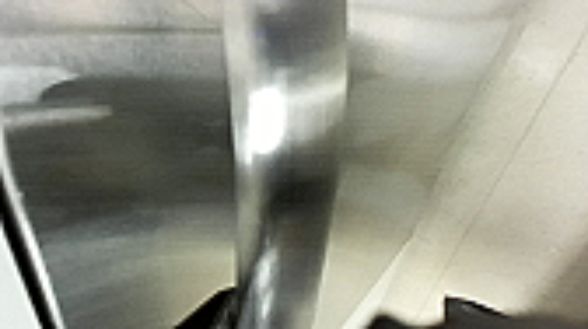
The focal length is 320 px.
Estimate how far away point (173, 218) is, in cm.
15.4
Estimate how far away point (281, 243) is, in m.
0.113
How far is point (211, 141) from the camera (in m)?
0.146
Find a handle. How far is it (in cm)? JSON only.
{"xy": [285, 152], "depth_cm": 10.2}
